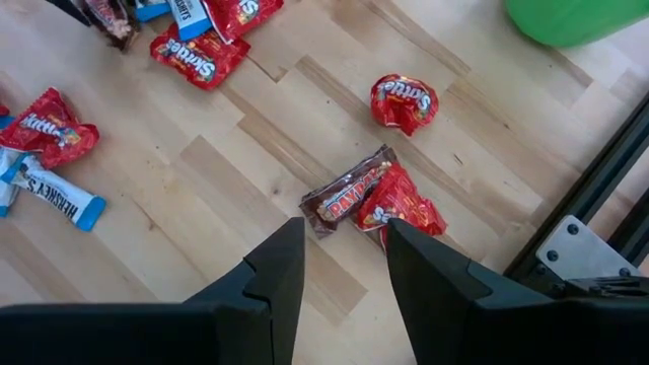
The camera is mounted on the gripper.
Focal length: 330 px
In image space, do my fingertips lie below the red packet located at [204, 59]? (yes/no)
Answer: yes
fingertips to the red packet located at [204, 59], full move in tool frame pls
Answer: left 12.6 centimeters; up 5.3 centimeters; forward 24.6 centimeters
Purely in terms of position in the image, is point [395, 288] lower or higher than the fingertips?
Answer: lower
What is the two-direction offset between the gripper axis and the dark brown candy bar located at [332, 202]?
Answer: left 0.2 centimeters; down 6.5 centimeters
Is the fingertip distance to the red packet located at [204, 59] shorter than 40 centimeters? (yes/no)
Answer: yes
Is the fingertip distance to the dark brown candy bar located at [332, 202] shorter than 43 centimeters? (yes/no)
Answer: yes
